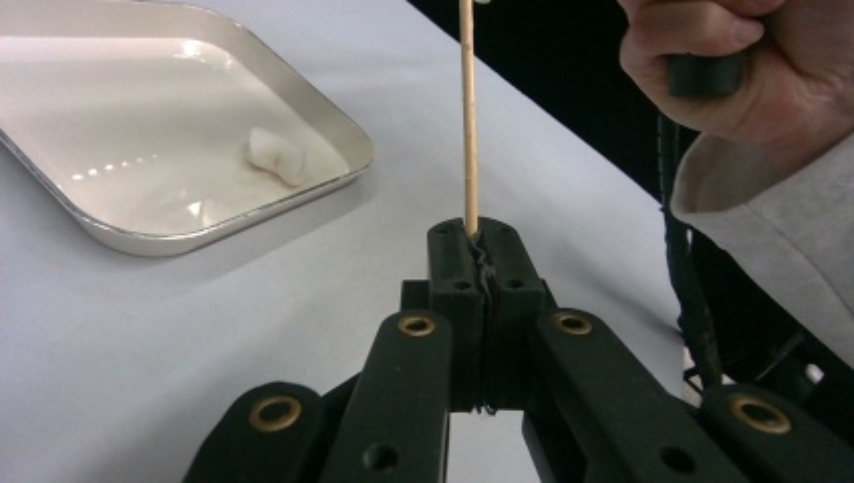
Input: If the marshmallow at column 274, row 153 were pushed a little toward the right edge of the frame, would it get farther from the centre?
Output: No.
Input: Suppose the arm on whichever side of the frame is closer handles the marshmallow. Is that the right-side arm?
Output: No.
